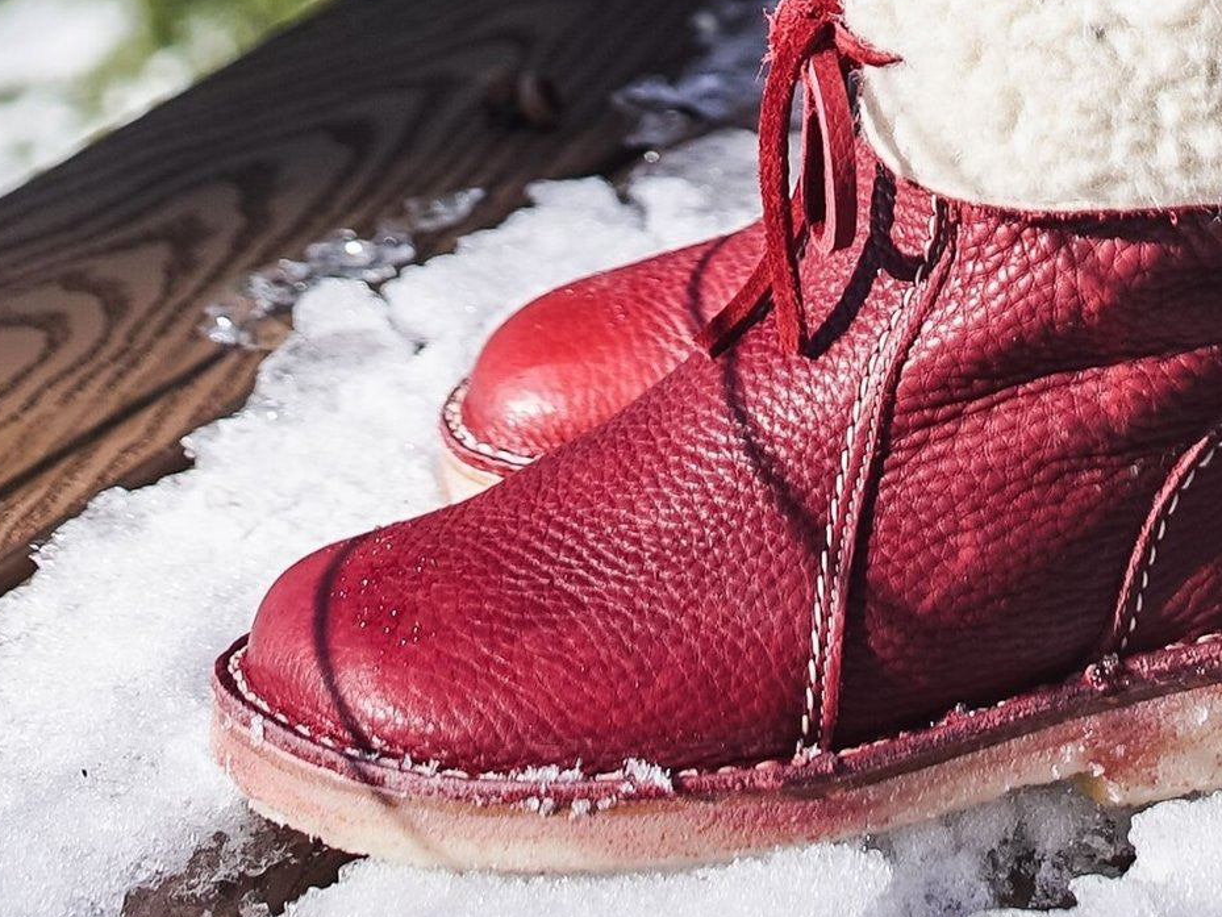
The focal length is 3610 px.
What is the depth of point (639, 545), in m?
0.776
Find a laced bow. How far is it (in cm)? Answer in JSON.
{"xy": [821, 155], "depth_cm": 79.0}
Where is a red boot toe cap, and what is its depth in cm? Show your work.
Position in the image: (588, 351)
Edges: (451, 445), (759, 237)
Apparent size = √((759 − 451)² + (445 − 237)²) = 372 px
Physical size ≈ 9.1 cm
Depth = focal length × physical size / apparent size = 3610 × 9.1 / 372 = 88.3 cm
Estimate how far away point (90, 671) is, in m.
0.837
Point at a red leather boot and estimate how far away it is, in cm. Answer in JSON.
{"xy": [947, 432], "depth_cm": 77.0}
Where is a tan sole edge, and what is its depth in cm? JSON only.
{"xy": [928, 788], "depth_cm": 78.3}
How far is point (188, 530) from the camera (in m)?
0.899
